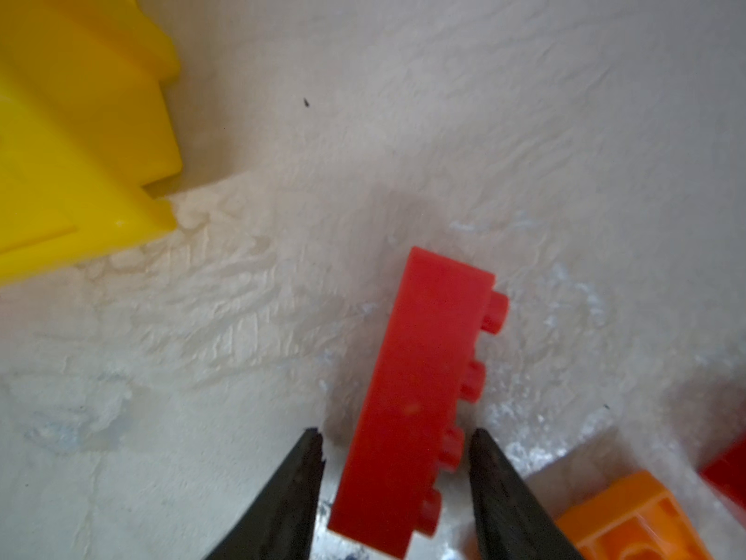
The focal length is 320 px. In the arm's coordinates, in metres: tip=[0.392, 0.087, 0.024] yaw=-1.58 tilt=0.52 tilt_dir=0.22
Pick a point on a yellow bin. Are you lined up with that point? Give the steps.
Yellow bin: at (64, 136)
Spot straight below the gripper: (392, 456)
Offset right in the image ≈ -0.056 m
Offset up in the image ≈ 0.073 m
Image right, in the arm's axes = (cos(yaw), sin(yaw)) = (cos(-1.58), sin(-1.58)) = (-0.009, -1.000)
Image up, in the arm's axes = (-sin(yaw), cos(yaw)) = (1.000, -0.009)
Move = offset right × image right + offset up × image up = -0.056 × (-0.009, -1.000) + 0.073 × (1.000, -0.009) = (0.074, 0.055) m
New position = tip + move = (0.392, 0.087) + (0.074, 0.055) = (0.466, 0.142) m
Distance to move = √(0.074² + 0.055²) = 0.092 m
Lined up (within 0.02 m)? 0.092 ≥ 0.02, so no
